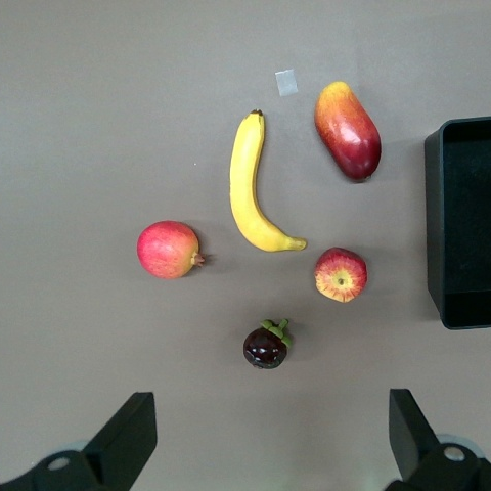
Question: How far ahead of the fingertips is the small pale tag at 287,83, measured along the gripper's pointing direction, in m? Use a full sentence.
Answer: Only counting the approach direction, the small pale tag at 287,83 is forward of the fingertip plane by 0.366 m.

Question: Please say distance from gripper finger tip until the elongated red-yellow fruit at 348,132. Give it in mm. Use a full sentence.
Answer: The gap from the gripper tips to the elongated red-yellow fruit at 348,132 is around 367 mm.

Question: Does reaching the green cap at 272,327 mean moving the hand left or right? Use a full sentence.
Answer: To grasp the green cap at 272,327, the jaws have to slide left.

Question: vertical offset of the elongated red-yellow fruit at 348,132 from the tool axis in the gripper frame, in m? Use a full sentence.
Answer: In the end effector's frame, the vertical correction needed to align with the elongated red-yellow fruit at 348,132 is 0.173 m up.

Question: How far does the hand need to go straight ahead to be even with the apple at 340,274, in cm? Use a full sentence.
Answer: Only counting the approach direction, the apple at 340,274 is forward of the fingertip plane by 33.7 cm.

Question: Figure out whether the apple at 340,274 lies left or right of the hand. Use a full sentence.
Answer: The apple at 340,274 lies to the gripper's right.

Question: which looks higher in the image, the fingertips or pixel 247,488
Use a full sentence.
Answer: In the image, the fingertips appear higher than pixel 247,488.

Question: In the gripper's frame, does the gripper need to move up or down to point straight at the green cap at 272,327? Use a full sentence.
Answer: In the tool frame, the vertical direction toward the green cap at 272,327 is down.

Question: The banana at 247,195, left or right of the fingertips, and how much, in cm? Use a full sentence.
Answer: The lateral shift required before the jaws line up with the banana at 247,195 is 5.7 cm to the left.

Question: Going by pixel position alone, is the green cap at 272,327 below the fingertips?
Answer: No.

